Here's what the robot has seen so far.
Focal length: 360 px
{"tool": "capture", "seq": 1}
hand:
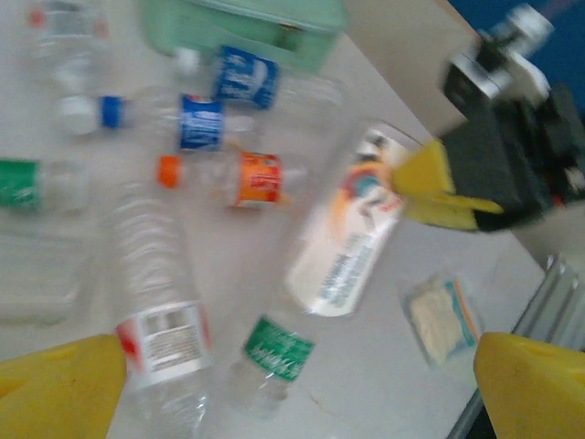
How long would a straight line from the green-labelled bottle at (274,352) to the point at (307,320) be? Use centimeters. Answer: 3.0 centimeters
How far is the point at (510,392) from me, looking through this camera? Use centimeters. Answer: 8.0 centimeters
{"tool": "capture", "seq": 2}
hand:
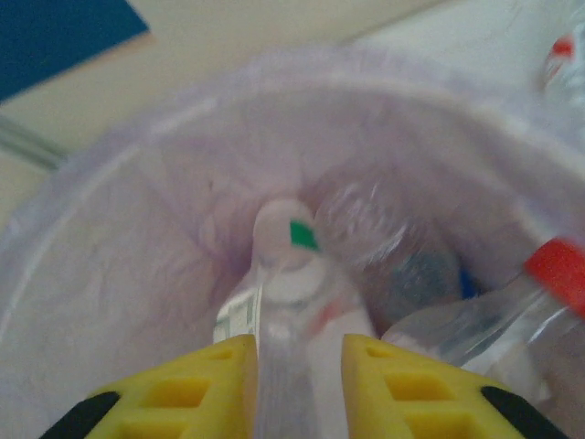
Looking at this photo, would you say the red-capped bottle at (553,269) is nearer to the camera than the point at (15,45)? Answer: yes
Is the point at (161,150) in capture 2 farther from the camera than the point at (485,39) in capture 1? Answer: no
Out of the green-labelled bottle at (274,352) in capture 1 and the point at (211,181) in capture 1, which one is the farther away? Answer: the point at (211,181) in capture 1
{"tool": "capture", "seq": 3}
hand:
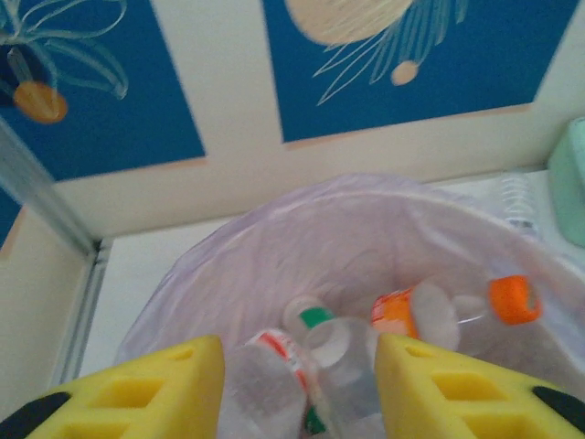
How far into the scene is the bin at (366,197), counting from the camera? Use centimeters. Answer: 25.4 centimeters
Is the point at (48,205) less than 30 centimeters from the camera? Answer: no
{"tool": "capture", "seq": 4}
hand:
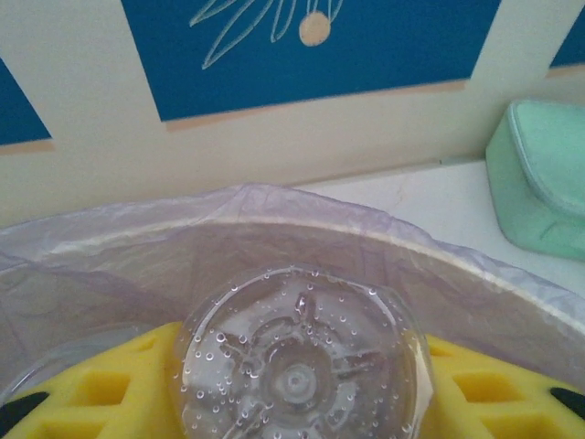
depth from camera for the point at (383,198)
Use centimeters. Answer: 52.4 centimeters
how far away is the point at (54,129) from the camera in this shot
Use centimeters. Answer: 40.4 centimeters
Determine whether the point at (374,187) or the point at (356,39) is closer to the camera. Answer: the point at (356,39)
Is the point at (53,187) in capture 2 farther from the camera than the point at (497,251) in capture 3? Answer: no
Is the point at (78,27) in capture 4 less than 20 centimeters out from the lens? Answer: no
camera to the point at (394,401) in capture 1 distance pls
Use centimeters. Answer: 35.9 centimeters
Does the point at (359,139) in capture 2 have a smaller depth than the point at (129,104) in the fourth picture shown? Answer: yes
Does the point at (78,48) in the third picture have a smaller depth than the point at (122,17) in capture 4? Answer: no
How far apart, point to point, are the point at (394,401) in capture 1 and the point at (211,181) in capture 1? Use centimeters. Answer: 28.2 centimeters
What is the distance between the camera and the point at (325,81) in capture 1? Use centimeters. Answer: 45.2 centimeters
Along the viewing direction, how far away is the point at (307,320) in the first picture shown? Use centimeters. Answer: 22.2 centimeters
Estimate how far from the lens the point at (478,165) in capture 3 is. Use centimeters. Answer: 67.7 centimeters
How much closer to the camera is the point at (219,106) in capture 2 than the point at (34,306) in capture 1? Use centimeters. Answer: 12.1 centimeters
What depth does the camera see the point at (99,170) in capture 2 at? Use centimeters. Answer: 15.0 centimeters
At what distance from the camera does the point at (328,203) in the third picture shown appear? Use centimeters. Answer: 25.5 centimeters
